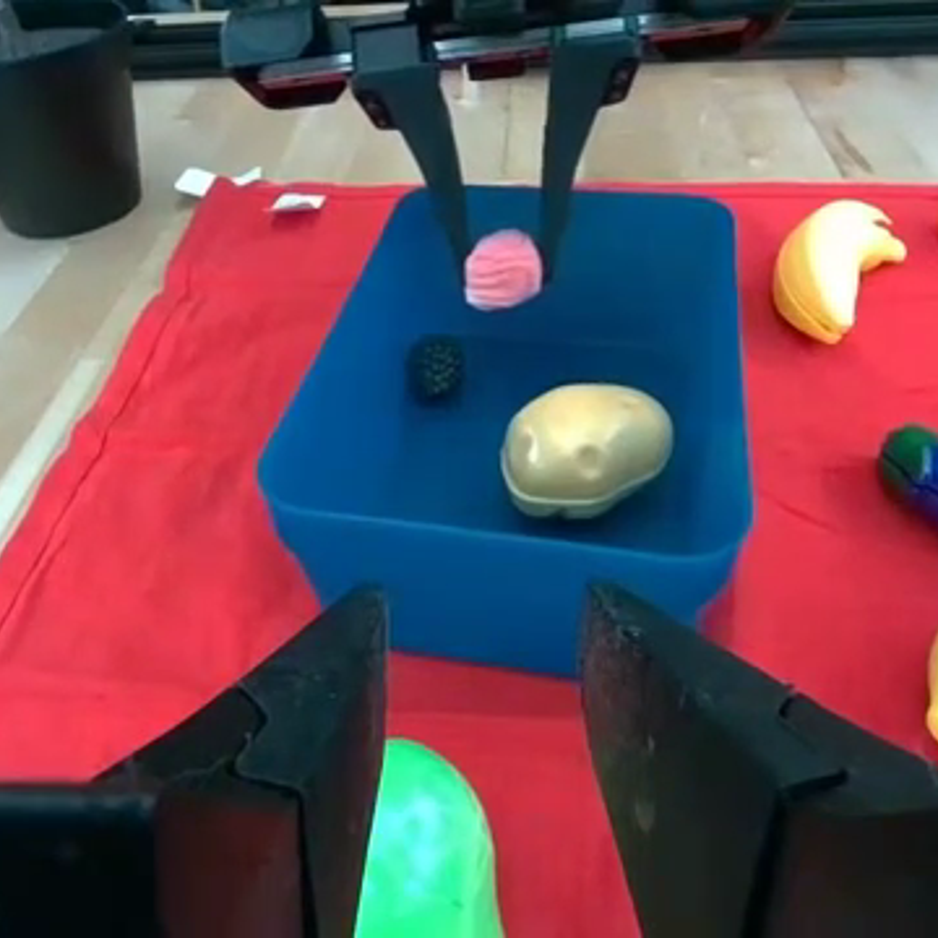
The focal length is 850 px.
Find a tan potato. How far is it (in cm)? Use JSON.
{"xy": [587, 444], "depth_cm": 26.9}
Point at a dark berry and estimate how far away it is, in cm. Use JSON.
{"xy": [436, 353], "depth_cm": 33.8}
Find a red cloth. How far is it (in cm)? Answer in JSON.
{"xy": [147, 595], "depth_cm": 27.7}
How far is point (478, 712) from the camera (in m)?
0.24
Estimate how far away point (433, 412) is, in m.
0.34
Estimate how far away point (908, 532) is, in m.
0.27
